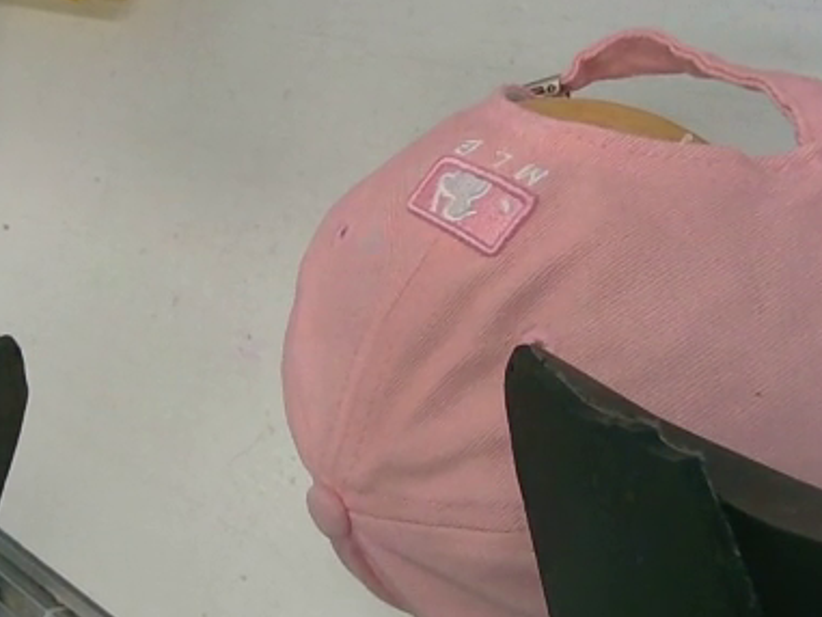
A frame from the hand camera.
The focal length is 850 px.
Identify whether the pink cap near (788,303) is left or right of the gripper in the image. right
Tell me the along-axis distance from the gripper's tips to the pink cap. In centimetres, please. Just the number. 1.9
